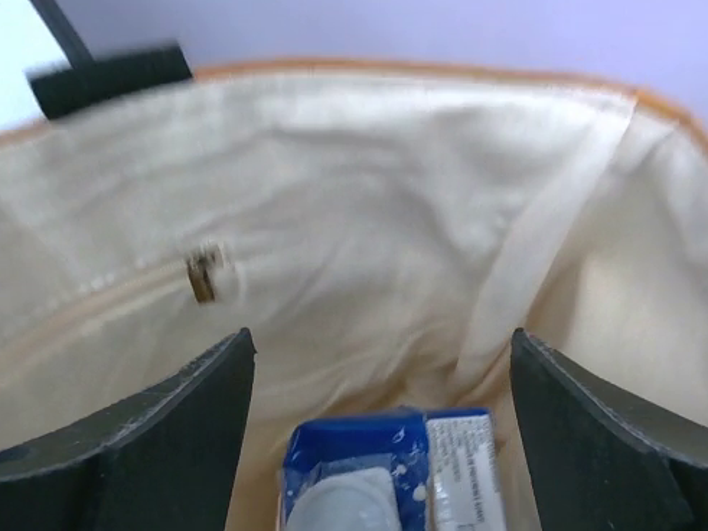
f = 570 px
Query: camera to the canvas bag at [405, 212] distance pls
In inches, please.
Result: approx. 6.9 in
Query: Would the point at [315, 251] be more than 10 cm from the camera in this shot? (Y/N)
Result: Y
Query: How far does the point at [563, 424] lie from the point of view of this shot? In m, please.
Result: approx. 0.104 m
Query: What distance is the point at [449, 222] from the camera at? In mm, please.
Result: approx. 175 mm
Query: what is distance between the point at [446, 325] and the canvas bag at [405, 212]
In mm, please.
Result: approx. 83 mm
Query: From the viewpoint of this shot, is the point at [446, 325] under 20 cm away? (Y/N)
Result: N
